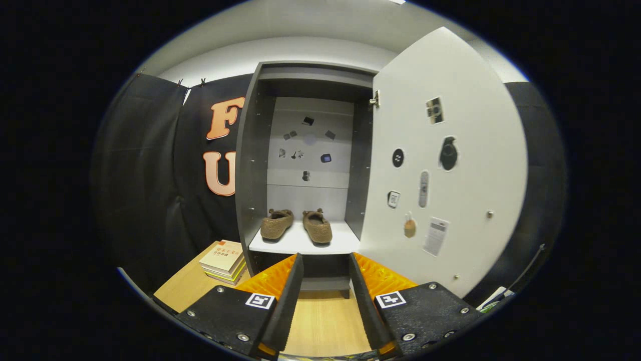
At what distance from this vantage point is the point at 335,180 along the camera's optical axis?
680 mm

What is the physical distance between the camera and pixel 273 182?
0.652 metres

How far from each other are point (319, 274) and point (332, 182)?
1.386 ft

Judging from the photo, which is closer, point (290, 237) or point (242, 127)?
point (242, 127)

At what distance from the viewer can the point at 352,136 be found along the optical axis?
650 mm

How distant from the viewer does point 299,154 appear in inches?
25.77

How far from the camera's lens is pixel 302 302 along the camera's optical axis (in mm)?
470

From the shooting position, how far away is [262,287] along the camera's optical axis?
82 mm

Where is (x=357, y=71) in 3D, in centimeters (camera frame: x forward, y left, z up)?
(36.9, -9.9, 40.0)

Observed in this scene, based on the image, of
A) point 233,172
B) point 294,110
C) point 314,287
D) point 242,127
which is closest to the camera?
point 242,127

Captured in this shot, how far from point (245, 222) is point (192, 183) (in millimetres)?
692

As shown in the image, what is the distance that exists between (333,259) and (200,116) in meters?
1.155

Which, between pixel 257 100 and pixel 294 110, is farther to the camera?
pixel 294 110

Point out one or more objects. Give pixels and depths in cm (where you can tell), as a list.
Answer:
- grey shoe cabinet (253, 150): 43.2 cm
- cabinet door (450, 166)
- white shelf (300, 242): 46.4 cm
- pale wooden table (325, 321)

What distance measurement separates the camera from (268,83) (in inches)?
15.32

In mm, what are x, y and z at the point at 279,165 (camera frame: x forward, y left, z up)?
(649, 185, 102)

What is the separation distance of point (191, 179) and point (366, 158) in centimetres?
96.7

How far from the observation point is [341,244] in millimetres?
473
